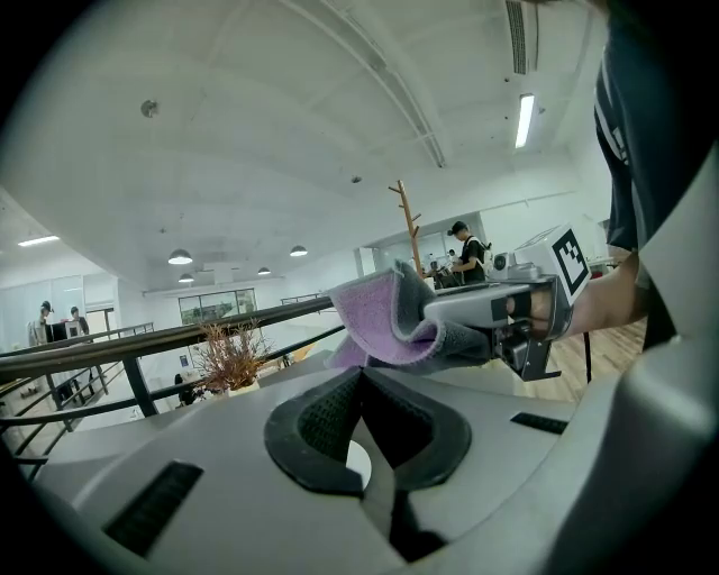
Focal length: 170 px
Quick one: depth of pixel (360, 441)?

27.1 centimetres

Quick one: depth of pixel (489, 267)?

181.1 centimetres

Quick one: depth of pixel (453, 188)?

325.4 centimetres

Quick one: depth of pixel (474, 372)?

41.6 centimetres

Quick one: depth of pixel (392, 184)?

404.1 centimetres

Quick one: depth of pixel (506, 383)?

31.8 centimetres

